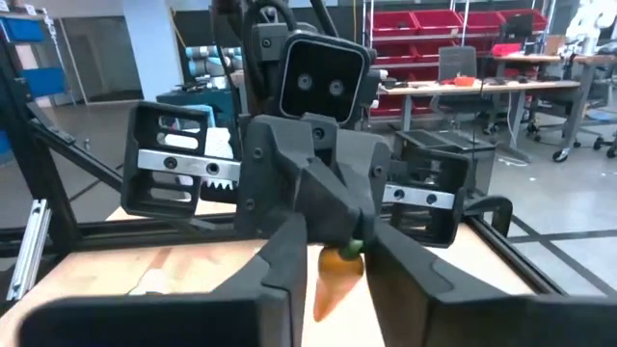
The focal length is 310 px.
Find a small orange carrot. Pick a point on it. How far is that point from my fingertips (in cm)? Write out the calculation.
Where the fingertips would meet: at (341, 229), depth ≈ 10.9 cm
Small orange carrot: at (341, 263), depth ≈ 9.8 cm
Ahead = object depth - fingertip depth = 9.8 - 10.9 = -1.1 cm
Right of the fingertips ≈ -0.1 cm
Down from the fingertips ≈ 0.9 cm
Straight-line distance = √(ahead² + right² + down²) = √((-1.1)² + (-0.1)² + 0.9²) = 1.4 cm
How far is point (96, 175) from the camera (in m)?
0.499
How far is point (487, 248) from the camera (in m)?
0.507
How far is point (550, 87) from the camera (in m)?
2.880
